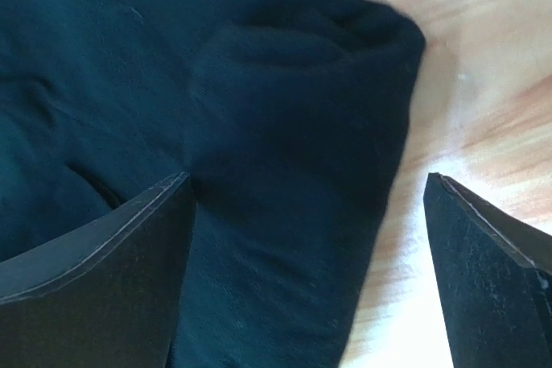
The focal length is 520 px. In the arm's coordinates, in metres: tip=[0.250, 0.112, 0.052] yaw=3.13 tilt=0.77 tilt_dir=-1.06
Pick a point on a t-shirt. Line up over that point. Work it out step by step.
T-shirt: pixel (285, 120)
Where the gripper would land: (330, 174)
Gap right in the image ~ -0.014 m
Gap up in the image ~ 0.017 m
Image right, in the arm's axes = (cos(yaw), sin(yaw)) = (cos(3.13), sin(3.13)) = (-1.000, 0.012)
Image up, in the arm's axes = (-sin(yaw), cos(yaw)) = (-0.012, -1.000)
Move = gap right * image right + gap up * image up = -0.014 * (-1.000, 0.012) + 0.017 * (-0.012, -1.000) = (0.014, -0.017) m
New position = tip + move = (0.250, 0.112) + (0.014, -0.017) = (0.264, 0.095) m
Length of the move = sqrt(0.014**2 + (-0.017)**2) = 0.022 m
Lined up already (within 0.02 m)? 0.022 >= 0.02, so no
